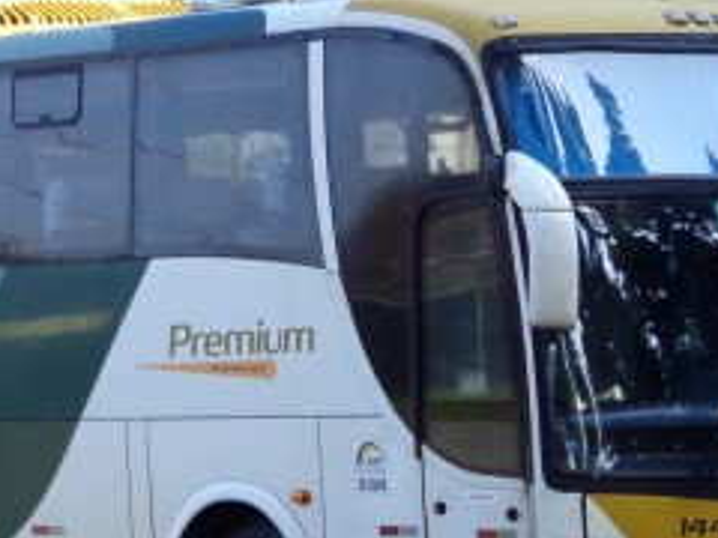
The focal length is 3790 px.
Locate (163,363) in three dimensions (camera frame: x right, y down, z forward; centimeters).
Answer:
(-96, 46, 1866)

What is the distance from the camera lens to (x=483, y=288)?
1695 cm

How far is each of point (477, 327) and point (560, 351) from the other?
1.61ft

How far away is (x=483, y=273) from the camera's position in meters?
16.9

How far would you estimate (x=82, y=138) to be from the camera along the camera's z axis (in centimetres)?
1905

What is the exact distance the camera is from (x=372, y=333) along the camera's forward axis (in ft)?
57.3

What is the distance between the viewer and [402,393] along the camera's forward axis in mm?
17317

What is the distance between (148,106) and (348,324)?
1.84 meters

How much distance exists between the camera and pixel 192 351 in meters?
18.5

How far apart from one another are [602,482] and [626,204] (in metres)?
1.29

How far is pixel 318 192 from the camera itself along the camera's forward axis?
696 inches

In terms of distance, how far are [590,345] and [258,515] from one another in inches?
92.5

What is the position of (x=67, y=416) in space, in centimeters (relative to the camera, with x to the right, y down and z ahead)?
(-148, 75, 1923)

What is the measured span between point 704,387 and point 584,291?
686 mm

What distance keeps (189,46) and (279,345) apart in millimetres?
1644

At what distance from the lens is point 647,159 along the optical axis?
675 inches

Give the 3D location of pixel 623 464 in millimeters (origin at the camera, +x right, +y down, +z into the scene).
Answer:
(1156, 858, 16666)

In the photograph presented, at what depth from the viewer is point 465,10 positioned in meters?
17.3
